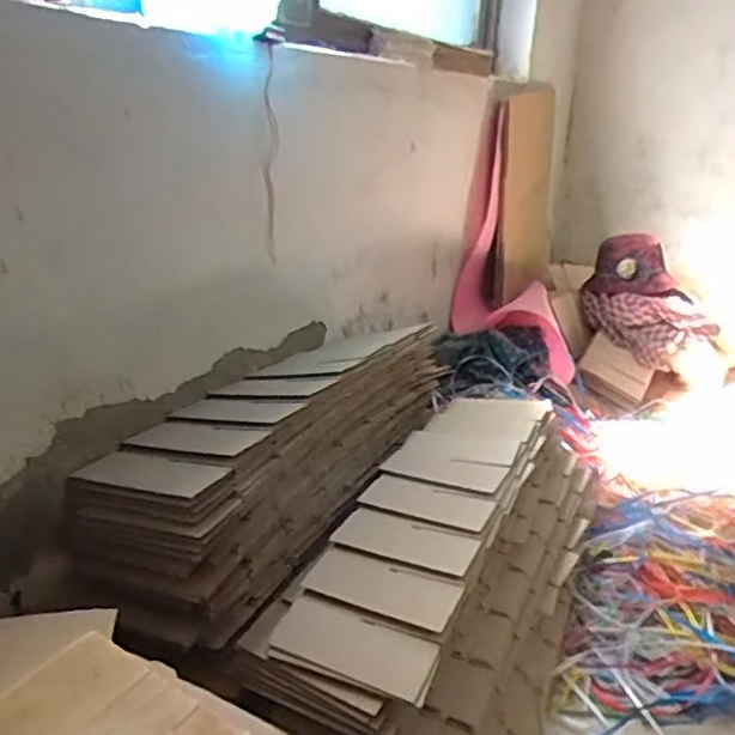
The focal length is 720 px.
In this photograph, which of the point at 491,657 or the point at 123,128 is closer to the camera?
the point at 123,128

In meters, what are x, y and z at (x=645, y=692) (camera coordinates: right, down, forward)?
(0.376, 0.439, 0.979)

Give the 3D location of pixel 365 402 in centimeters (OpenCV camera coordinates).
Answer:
(-0.3, 5.2, 106.7)

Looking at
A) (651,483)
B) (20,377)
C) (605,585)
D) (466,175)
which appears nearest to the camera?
(20,377)

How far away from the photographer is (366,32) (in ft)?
4.838

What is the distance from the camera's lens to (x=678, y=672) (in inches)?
38.80

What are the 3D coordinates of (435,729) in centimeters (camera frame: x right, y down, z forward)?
(7.1, 37.9, 75.8)

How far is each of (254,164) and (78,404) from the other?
406mm

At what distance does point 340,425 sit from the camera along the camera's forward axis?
39.46 inches

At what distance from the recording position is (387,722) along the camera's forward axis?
72.3 centimetres

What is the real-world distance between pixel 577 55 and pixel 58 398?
2.374m

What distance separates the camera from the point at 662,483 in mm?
2479

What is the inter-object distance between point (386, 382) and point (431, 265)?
69.9 centimetres

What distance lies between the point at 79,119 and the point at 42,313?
0.631ft

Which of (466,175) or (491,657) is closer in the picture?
(491,657)

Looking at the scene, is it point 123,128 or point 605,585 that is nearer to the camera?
point 123,128

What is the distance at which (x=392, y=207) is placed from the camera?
1.524 meters

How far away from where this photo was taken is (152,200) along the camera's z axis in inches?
33.41

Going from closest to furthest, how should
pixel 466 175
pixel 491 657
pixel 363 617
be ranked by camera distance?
pixel 363 617, pixel 491 657, pixel 466 175

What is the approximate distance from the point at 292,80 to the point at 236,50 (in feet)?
0.500

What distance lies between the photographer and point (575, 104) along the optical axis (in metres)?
2.662

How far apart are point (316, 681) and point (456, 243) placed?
1.342 meters

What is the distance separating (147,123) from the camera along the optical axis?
78.6 centimetres
